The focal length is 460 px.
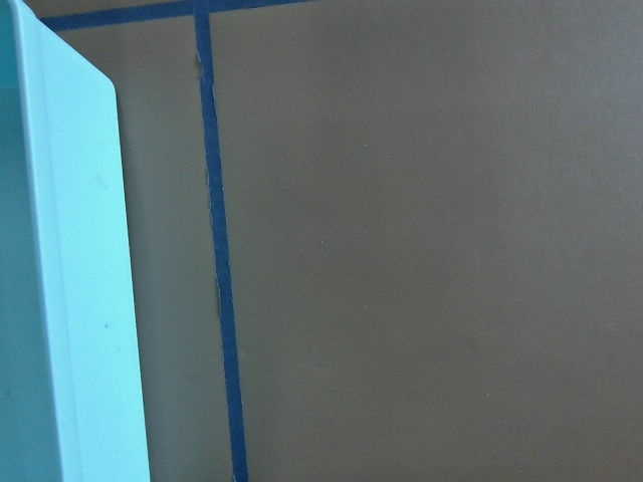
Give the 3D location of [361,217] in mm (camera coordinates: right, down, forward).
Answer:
(25, -15, 306)

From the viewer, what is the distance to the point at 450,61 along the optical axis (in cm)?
29.8

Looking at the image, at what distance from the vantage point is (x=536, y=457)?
0.305m

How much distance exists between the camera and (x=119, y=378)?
0.279 meters

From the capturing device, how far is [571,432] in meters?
0.303

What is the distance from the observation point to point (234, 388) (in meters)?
0.315

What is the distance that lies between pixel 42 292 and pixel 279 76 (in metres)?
0.190

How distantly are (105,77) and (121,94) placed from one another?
0.053 ft

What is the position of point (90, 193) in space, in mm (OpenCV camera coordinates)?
(-131, -26, 262)

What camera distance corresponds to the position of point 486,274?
30.2cm

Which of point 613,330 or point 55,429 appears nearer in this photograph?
point 55,429

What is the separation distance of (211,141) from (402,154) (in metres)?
0.126

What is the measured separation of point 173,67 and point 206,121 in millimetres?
42

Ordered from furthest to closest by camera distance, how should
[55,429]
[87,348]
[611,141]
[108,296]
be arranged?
1. [611,141]
2. [108,296]
3. [87,348]
4. [55,429]

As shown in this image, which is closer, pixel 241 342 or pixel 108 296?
pixel 108 296

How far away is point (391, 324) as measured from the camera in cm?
30.7

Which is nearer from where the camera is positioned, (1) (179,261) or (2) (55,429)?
(2) (55,429)

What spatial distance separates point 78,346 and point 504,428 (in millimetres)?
262

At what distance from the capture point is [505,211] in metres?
0.300

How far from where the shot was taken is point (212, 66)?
1.008 ft

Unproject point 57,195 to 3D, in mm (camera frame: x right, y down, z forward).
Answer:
(-129, -22, 226)

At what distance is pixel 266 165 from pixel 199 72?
0.249 feet

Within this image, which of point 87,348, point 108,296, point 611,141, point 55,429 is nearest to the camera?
point 55,429
